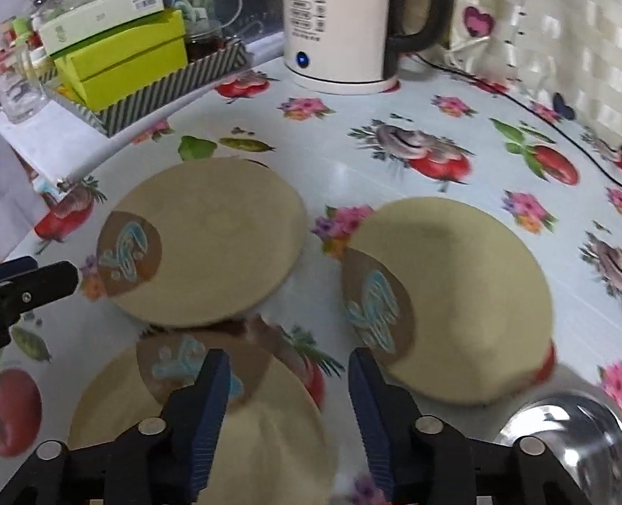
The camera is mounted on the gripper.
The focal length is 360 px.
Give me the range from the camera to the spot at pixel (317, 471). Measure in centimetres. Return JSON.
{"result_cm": 15}

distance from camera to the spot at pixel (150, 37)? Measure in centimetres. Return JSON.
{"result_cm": 33}

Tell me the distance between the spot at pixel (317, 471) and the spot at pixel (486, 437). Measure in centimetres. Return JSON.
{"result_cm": 10}

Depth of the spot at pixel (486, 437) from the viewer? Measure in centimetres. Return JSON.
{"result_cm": 17}

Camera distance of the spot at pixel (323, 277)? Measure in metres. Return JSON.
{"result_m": 0.23}

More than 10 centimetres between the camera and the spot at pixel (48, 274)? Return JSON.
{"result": true}

